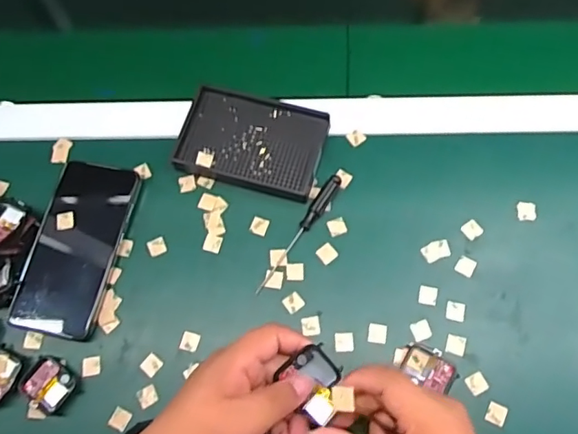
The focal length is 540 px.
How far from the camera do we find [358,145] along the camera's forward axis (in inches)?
21.00

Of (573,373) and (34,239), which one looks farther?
(34,239)

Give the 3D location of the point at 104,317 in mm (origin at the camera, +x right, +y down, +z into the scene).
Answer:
(-165, 90, 491)

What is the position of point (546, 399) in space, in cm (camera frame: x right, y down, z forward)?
(21.6, 15.3, 44.7)

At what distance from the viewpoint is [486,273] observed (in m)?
0.485

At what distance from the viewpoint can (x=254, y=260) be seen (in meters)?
0.502

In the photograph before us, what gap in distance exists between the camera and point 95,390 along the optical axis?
1.557ft

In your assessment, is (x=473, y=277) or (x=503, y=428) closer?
(x=503, y=428)

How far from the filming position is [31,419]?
0.467 m

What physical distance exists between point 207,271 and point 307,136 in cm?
16.1

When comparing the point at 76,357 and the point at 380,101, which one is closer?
the point at 76,357

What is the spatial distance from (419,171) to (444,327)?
15.1 cm

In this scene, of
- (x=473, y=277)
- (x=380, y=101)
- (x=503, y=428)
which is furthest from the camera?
(x=380, y=101)

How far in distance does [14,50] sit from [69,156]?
0.182 meters

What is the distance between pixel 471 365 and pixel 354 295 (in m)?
0.115

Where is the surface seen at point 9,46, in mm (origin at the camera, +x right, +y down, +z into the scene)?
(-322, -197, 627)

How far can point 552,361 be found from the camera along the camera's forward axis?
45.7 cm

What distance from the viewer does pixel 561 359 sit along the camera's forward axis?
0.457m

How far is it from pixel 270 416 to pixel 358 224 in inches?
8.07

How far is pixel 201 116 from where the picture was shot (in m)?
0.533

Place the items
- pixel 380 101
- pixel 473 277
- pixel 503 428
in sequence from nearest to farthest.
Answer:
pixel 503 428 → pixel 473 277 → pixel 380 101

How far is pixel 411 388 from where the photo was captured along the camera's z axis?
1.170 ft
